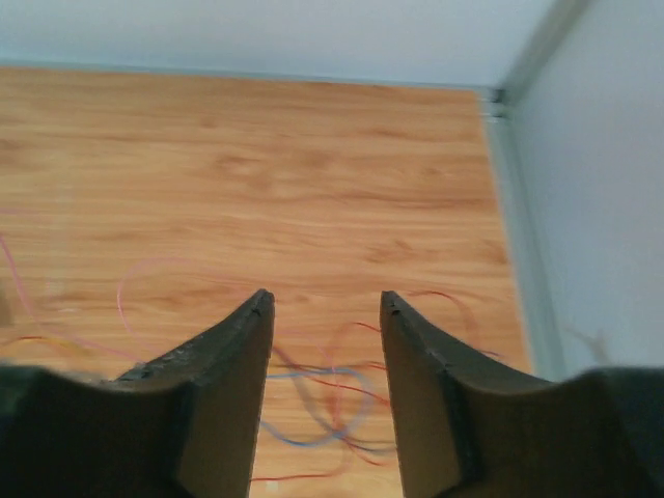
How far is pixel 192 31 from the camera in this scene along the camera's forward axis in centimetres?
54.7

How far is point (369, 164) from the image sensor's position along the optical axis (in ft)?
1.809

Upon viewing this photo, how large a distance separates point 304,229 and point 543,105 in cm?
38.8

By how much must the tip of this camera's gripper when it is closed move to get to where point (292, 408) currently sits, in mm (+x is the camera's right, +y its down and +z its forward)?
(-32, 150, 273)

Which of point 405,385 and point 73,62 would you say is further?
point 73,62

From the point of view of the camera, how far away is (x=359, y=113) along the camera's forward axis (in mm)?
586

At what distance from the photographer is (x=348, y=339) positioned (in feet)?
1.493

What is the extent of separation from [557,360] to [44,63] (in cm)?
80.5

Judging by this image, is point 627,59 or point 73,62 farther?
point 73,62

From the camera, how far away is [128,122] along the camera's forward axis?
21.52 inches

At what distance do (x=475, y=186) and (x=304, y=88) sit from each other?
0.284m

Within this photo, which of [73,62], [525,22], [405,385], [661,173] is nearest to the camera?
[405,385]

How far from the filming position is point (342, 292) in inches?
18.78

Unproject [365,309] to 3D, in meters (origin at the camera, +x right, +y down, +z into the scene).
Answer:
(0.043, 0.074, 0.471)

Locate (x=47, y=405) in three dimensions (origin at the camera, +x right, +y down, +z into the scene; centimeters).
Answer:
(-2.6, 1.5, 3.7)

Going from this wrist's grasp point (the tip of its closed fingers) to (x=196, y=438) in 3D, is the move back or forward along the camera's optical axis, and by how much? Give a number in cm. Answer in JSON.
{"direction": "back", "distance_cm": 8.2}

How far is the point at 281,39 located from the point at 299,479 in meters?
0.548

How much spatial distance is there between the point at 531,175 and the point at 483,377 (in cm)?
59.5

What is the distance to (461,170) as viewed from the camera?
56.0cm

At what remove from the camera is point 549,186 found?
1.808 feet

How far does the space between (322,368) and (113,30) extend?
52.5cm

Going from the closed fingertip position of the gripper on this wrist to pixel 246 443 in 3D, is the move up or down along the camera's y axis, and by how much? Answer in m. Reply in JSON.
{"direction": "down", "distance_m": 0.032}

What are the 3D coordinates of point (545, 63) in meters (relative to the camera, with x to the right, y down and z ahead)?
(0.307, -0.259, 0.566)

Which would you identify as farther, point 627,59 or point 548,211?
point 548,211

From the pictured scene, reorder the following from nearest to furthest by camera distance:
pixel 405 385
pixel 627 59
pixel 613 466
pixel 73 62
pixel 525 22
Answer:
1. pixel 613 466
2. pixel 405 385
3. pixel 627 59
4. pixel 525 22
5. pixel 73 62

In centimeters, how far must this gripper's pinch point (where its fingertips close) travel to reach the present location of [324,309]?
32.2

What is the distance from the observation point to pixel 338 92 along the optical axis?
597 millimetres
